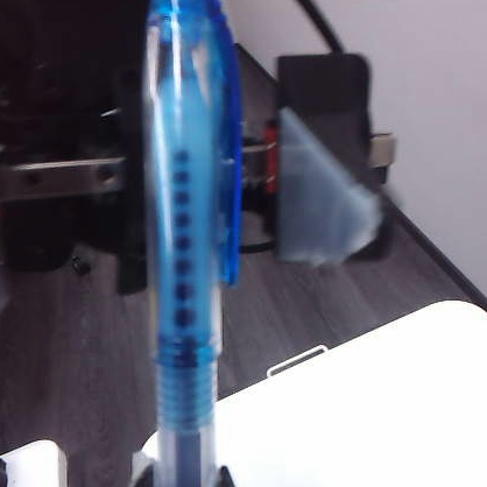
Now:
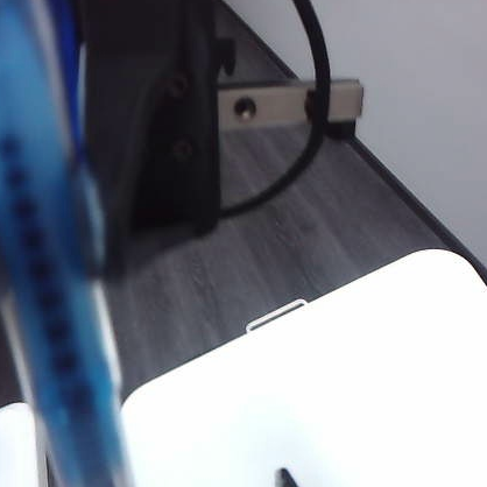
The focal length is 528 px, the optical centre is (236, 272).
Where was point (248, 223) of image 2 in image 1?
[267, 265]
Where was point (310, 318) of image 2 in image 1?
[331, 365]
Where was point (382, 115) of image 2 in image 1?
[401, 165]
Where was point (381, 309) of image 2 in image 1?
[402, 357]
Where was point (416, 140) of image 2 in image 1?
[435, 189]
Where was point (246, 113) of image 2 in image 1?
moved
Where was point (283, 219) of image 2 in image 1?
[302, 263]
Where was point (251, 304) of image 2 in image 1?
[268, 347]
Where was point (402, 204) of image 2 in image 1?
[421, 251]
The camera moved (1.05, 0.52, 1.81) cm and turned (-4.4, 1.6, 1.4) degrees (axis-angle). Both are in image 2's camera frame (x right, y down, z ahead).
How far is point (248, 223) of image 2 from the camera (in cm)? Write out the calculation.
Match in image 1: (267, 265)
Lens distortion: small
Without the rotation = (267, 265) rotated by (4.4, -1.6, -1.4) degrees = (252, 224)
Disparity in x = 252 - 248 = 4 px, too small to triangulate
Depth: about 180.1 cm
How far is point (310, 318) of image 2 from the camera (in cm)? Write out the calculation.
Match in image 1: (331, 365)
Lens distortion: small
Without the rotation = (331, 365) rotated by (4.4, -1.6, -1.4) degrees = (317, 321)
Disparity in x = 317 - 310 = 7 px, too small to triangulate
Depth: about 65.8 cm
